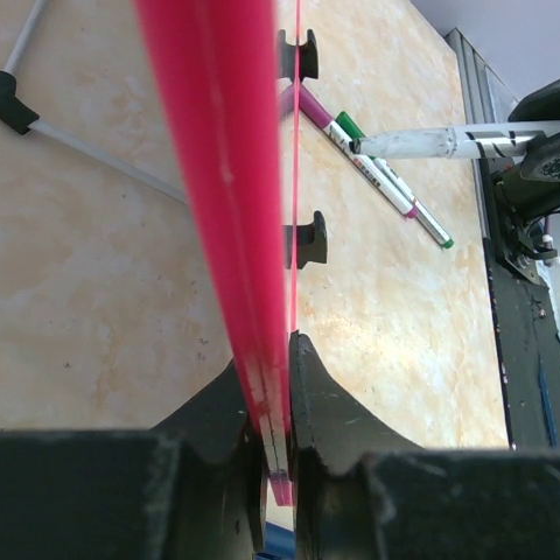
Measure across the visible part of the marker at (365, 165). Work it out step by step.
True size ~ 12.9 cm
Edge pixels: (300, 95), (413, 216)
Size in pixels = sqrt((413 - 300)**2 + (216 - 95)**2) = 166 px
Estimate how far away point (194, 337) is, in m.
0.217
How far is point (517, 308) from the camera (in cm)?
47.6
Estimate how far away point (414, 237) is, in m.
0.394
